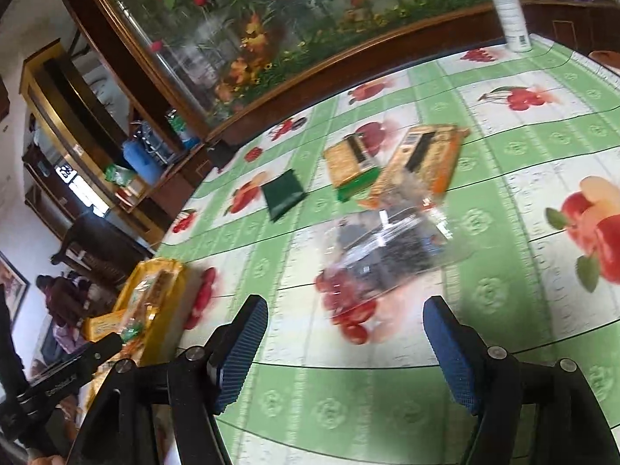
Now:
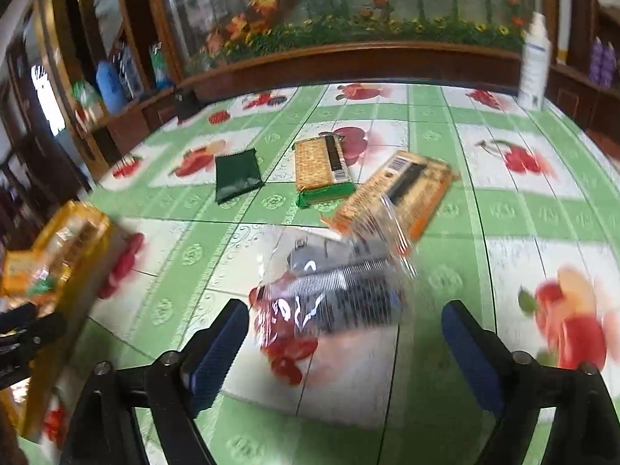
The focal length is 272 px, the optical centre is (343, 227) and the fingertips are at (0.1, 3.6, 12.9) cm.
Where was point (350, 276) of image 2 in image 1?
[387, 235]
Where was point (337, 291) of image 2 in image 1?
[379, 251]
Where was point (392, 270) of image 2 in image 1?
[420, 220]
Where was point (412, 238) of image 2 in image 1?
[436, 194]
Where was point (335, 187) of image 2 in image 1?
[364, 175]
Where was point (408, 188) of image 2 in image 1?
[423, 155]
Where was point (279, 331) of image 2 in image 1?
[343, 302]
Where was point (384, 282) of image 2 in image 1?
[415, 231]
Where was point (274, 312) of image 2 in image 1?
[335, 288]
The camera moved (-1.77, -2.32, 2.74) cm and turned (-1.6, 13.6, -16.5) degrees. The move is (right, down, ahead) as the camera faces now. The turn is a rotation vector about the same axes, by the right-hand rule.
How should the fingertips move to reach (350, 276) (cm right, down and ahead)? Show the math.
Match in image 1: (387, 235)
Lens distortion: small
Corrected for the turn = (387, 235) rotated by (1.6, -13.6, 16.5) degrees = (320, 230)
Parallax in y = 230 - 276 = -46 px
Pixels from centre = 230 - 227 = 3 px
Depth = (focal length × move down - pixels from centre × move ahead) / parallax = (272 × (-2.32) - 3 × 2.74) / (-46) = (-631.04 - 8.22) / (-46) = -639.26 / (-46) = 13.9 cm
Right of the camera = (x - centre x) × depth / focal length = (350 - 343) × 13.9 / 272 = 0.4 cm
Down from the camera = (y - centre y) × depth / focal length = (276 - 227) × 13.9 / 272 = 2.5 cm
Offset = (right, down, depth) - fingertips = (0.4, 2.5, 13.9) - (0.1, 3.6, 12.9) = (0.3, -1.1, 1.0) cm
Between the fingers? maybe
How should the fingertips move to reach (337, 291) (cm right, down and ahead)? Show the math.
Match in image 1: (379, 251)
Lens distortion: small
Corrected for the turn = (379, 251) rotated by (1.6, -13.6, 16.5) degrees = (308, 243)
Parallax in y = 243 - 291 = -48 px
Pixels from centre = 243 - 227 = 16 px
Depth = (focal length × move down - pixels from centre × move ahead) / parallax = (272 × (-2.32) - 16 × 2.74) / (-48) = (-631.04 - 43.84) / (-48) = -674.88 / (-48) = 14.1 cm
Right of the camera = (x - centre x) × depth / focal length = (337 - 343) × 14.1 / 272 = -0.3 cm
Down from the camera = (y - centre y) × depth / focal length = (291 - 227) × 14.1 / 272 = 3.3 cm
Offset = (right, down, depth) - fingertips = (-0.3, 3.3, 14.1) - (0.1, 3.6, 12.9) = (-0.4, -0.3, 1.2) cm
Between the fingers? maybe
